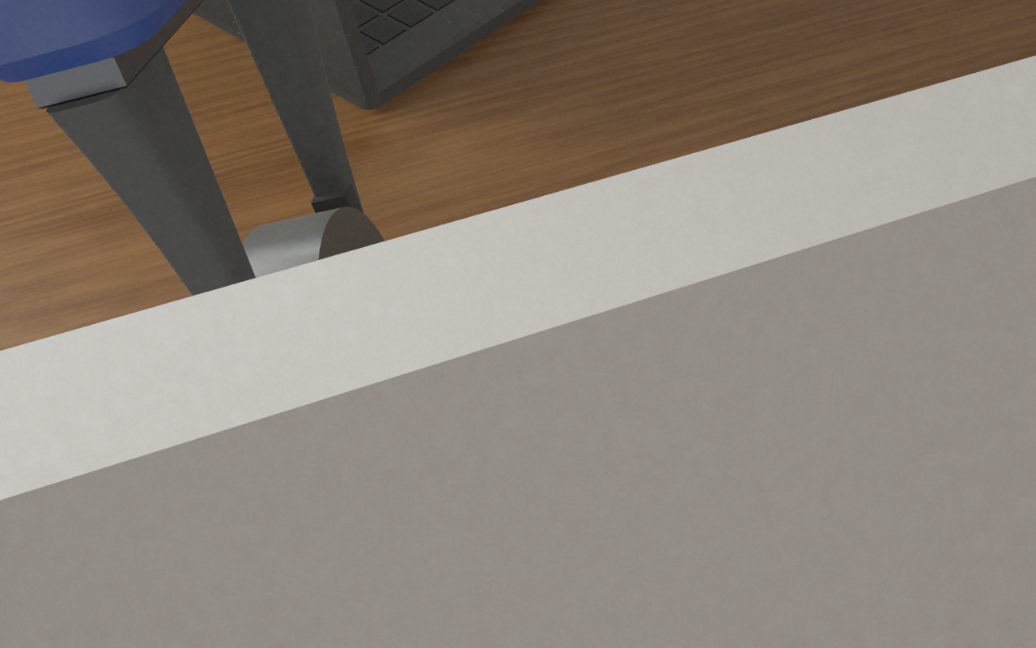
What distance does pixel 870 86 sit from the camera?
729 mm

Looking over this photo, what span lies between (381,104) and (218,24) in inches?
4.17

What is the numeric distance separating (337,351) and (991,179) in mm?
80

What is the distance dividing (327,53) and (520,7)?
4.60 inches

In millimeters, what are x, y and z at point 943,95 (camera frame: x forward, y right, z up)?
(192, 54, 29)

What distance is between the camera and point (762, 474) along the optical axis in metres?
0.201

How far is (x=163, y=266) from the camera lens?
0.641m

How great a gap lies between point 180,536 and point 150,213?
0.115m

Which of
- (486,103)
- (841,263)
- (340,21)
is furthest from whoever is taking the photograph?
(486,103)

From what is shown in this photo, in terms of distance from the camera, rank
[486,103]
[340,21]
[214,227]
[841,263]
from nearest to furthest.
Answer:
[841,263]
[214,227]
[340,21]
[486,103]

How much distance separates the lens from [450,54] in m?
0.738

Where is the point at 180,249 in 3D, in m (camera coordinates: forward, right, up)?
(0.271, -0.060, 0.013)

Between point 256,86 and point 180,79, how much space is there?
3.7 centimetres

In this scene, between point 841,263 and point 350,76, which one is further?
point 350,76

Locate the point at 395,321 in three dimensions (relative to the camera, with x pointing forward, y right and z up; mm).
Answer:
(164, -13, 0)

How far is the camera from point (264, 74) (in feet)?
1.079

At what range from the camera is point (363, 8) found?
29.59 inches

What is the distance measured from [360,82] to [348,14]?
1.50 inches

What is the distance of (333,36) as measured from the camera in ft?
2.228

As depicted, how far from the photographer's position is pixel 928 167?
0.182 metres

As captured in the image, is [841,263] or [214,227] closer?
[841,263]

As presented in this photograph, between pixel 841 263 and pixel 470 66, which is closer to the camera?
pixel 841 263

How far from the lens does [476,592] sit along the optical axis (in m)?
0.192
